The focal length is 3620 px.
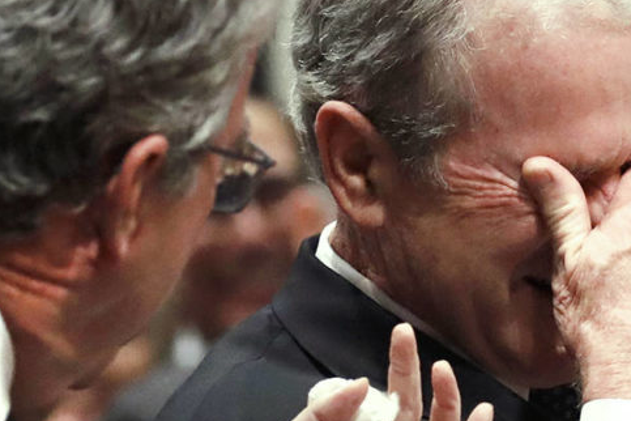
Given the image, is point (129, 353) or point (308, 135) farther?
point (129, 353)

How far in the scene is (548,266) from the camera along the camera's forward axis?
3869 mm

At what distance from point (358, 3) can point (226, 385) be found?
442 mm

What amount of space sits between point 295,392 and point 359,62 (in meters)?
0.40

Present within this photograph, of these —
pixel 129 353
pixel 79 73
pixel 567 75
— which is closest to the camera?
pixel 79 73

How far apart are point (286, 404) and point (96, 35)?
0.85 metres

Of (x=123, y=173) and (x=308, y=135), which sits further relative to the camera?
(x=308, y=135)

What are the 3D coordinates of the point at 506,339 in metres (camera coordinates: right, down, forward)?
(0.20, 0.14, 3.81)

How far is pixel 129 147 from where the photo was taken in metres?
3.00

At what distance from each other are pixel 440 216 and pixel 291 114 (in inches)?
19.1

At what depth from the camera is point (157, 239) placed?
3.14 meters

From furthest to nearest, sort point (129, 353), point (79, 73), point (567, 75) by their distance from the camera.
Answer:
1. point (129, 353)
2. point (567, 75)
3. point (79, 73)

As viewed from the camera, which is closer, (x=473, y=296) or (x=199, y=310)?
(x=473, y=296)

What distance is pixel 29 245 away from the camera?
302 cm

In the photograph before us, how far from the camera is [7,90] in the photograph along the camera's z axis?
285cm

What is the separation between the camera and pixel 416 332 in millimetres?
3878

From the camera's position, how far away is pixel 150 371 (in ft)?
29.1

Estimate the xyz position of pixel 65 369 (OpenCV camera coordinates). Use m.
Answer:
(-0.22, 0.14, 3.18)

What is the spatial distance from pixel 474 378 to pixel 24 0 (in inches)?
43.1

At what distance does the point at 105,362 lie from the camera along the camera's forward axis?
329 centimetres

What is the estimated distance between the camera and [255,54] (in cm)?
316

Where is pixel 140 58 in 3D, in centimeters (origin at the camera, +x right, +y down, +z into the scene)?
(-14, -12, 291)

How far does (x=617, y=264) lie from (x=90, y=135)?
0.89m
